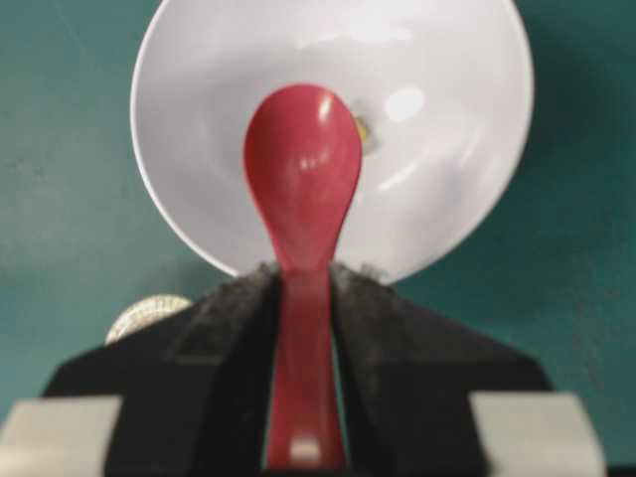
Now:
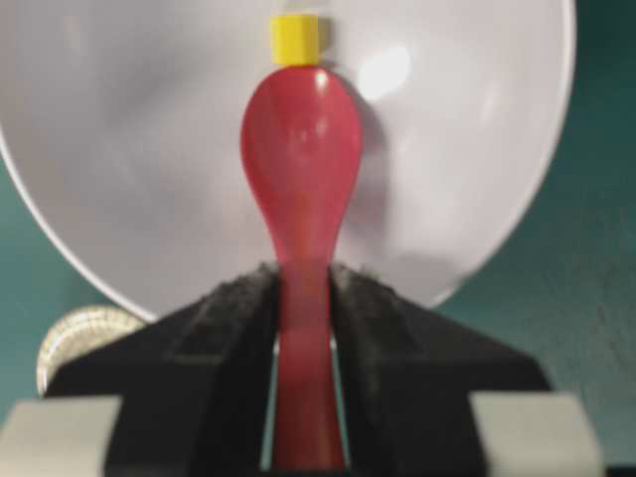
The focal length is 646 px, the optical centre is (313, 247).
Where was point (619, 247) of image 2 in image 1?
[595, 266]
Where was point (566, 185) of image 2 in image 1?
[550, 212]
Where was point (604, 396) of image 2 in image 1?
[591, 407]
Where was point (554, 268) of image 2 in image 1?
[542, 283]
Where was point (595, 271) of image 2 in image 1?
[577, 287]
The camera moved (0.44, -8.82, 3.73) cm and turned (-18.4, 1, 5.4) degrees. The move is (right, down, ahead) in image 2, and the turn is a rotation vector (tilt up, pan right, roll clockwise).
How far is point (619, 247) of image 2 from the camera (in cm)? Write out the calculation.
In image 1: (595, 266)
Lens distortion: small
Without the rotation = (595, 266) rotated by (18.4, -1, -5.4) degrees = (586, 26)
Shift in y = 26 − 247 = -221 px
Pixels from centre = 26 − 247 = -221 px
Depth = (focal length × move down − pixels from centre × move ahead) / shift = (646 × (-8.82) − (-221) × 3.73) / (-221) = (-5697.72 − (-824.33)) / (-221) = -4873.39 / (-221) = 22.1 cm
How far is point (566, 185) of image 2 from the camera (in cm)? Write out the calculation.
In image 1: (550, 212)
Lens distortion: small
Without the rotation = (550, 212) rotated by (18.4, -1, -5.4) degrees = (540, -30)
Shift in y = -30 − 185 = -215 px
Pixels from centre = -30 − 247 = -277 px
Depth = (focal length × move down − pixels from centre × move ahead) / shift = (646 × (-8.82) − (-277) × 3.73) / (-215) = (-5697.72 − (-1033.21)) / (-215) = -4664.51 / (-215) = 21.7 cm
